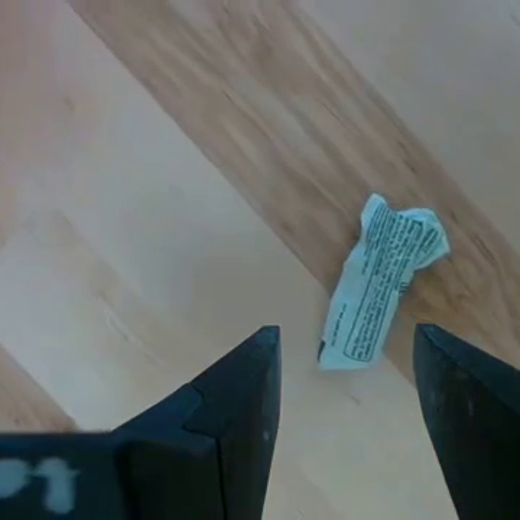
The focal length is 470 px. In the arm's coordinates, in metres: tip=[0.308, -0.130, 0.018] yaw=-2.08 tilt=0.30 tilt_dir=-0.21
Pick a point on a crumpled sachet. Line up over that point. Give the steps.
Crumpled sachet: at (382, 282)
Going straight down, the gripper lands at: (353, 331)
Gap right in the picture ~ 0.007 m
Gap up in the picture ~ 0.013 m
Picture right, in the arm's axes = (cos(yaw), sin(yaw)) = (cos(-2.08), sin(-2.08)) = (-0.487, -0.873)
Picture up, in the arm's axes = (-sin(yaw), cos(yaw)) = (0.873, -0.487)
Move = gap right * picture right + gap up * picture up = 0.007 * (-0.487, -0.873) + 0.013 * (0.873, -0.487) = (0.008, -0.012) m
Goal = tip + move = (0.308, -0.130) + (0.008, -0.012) = (0.316, -0.142) m
Length of the move = sqrt(0.008**2 + (-0.012)**2) = 0.014 m
Lined up already (within 0.02 m)? 0.014 < 0.02, so yes
